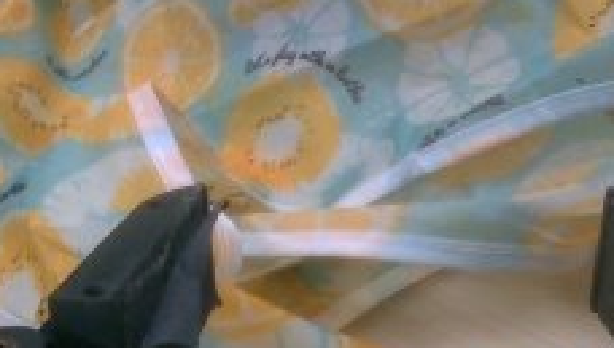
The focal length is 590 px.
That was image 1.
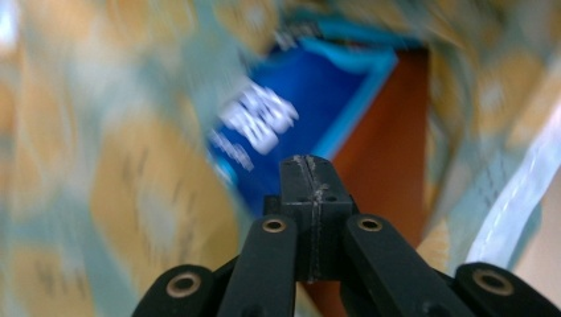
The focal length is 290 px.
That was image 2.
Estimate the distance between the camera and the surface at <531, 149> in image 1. The camera is 16.2 cm from the surface at <531, 149> in image 1.
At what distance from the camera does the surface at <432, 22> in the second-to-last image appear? About 18.8 cm.
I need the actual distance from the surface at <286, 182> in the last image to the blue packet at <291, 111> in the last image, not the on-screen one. About 7.8 cm, straight-line.
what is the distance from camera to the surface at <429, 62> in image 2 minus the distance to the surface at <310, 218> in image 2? The surface at <429, 62> in image 2 is farther by 10.2 cm.
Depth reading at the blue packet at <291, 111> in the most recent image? 16.0 cm from the camera.
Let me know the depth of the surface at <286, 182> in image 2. Approximately 9.0 cm.
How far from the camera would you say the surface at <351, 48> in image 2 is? Its depth is about 18.0 cm.
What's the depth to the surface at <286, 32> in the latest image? About 18.7 cm.
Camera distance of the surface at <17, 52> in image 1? I'd say 24.3 cm.
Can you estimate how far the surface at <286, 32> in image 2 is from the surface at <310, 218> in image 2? I get 14.6 cm.
